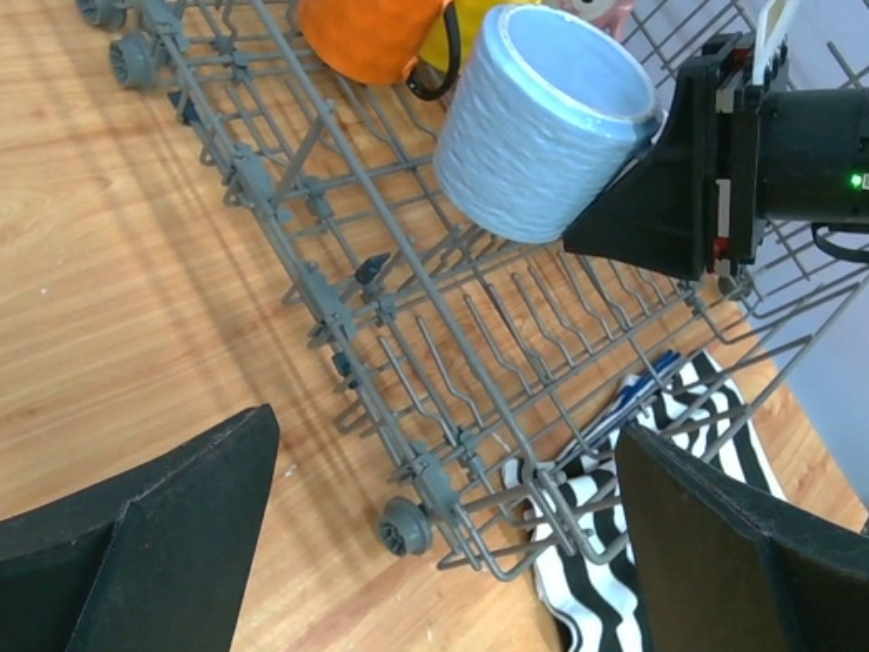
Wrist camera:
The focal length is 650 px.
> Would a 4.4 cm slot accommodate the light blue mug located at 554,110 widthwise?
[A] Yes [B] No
B
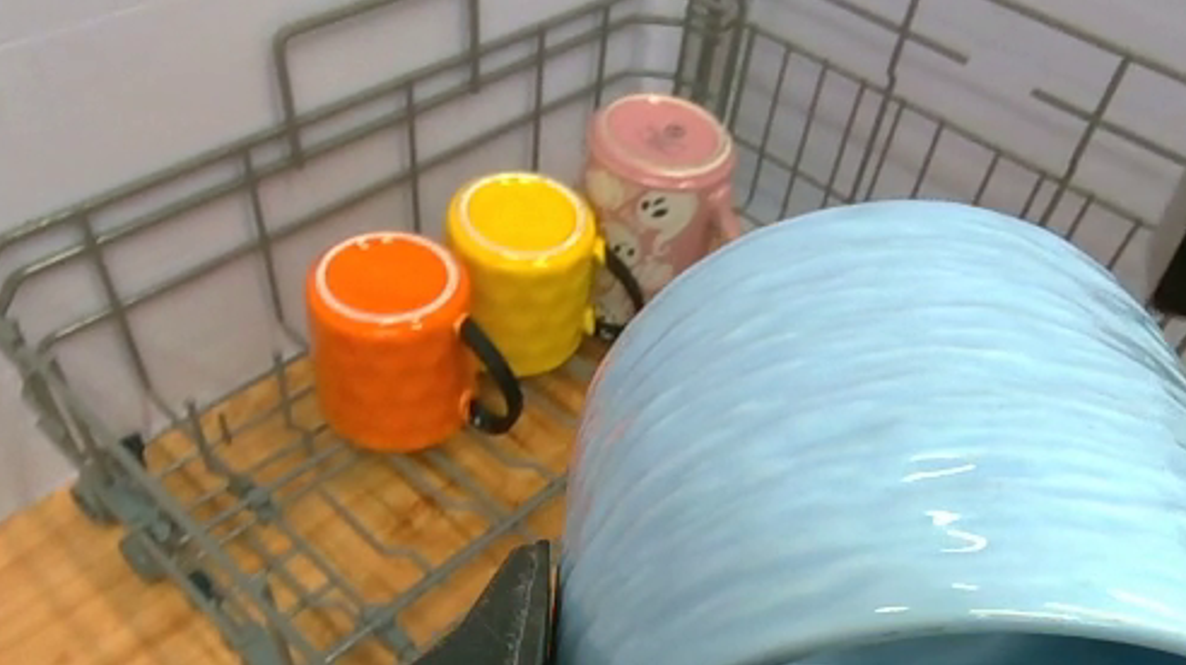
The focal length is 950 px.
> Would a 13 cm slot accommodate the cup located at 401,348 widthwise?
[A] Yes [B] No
A
